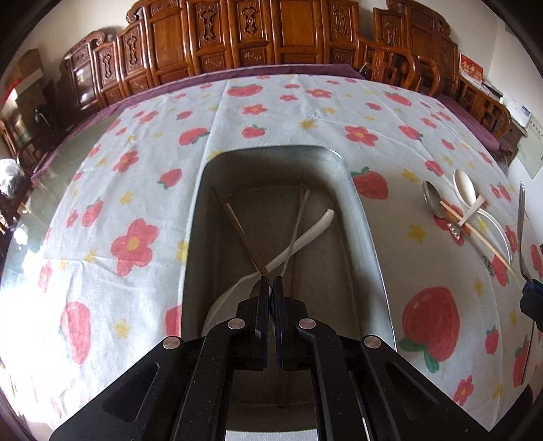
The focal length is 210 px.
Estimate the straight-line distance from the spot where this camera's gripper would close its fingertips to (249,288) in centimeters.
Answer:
3.4

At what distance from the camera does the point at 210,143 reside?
275mm

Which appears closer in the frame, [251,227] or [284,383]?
[284,383]

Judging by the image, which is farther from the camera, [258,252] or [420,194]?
[420,194]

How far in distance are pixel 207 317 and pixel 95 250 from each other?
18.7 centimetres

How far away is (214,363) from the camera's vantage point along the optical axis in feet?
0.183

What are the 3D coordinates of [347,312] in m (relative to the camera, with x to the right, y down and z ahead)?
(0.062, 0.067, 0.153)

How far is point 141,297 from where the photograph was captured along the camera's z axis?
0.164m

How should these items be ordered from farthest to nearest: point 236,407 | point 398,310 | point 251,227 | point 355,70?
1. point 355,70
2. point 251,227
3. point 398,310
4. point 236,407

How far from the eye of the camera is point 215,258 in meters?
0.180

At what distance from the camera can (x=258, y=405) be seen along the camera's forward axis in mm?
117

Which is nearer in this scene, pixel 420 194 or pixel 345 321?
pixel 345 321

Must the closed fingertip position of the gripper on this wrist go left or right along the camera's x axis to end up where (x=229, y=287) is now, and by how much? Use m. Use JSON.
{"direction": "left", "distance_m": 0.034}

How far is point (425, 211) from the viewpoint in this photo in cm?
20.0

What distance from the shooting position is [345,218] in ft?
0.573

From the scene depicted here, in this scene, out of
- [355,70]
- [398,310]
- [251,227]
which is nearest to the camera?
[398,310]

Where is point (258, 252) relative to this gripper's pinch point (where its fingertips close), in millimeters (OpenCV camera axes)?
(-11, -16, 53)

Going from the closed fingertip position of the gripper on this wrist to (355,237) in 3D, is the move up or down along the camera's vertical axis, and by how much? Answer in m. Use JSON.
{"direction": "up", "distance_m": 0.030}

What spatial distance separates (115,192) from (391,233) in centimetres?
36.1

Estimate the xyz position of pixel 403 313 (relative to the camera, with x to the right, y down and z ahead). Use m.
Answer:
(0.116, 0.073, 0.146)

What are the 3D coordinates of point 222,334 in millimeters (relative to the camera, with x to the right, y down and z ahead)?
(-18, 39, 71)

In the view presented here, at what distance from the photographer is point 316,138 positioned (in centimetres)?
27.0

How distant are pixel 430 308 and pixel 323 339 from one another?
0.154 metres

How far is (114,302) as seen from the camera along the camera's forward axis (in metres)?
0.160

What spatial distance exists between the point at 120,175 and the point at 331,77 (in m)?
0.546

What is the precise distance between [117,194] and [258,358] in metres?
0.296

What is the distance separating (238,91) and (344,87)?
0.833 ft
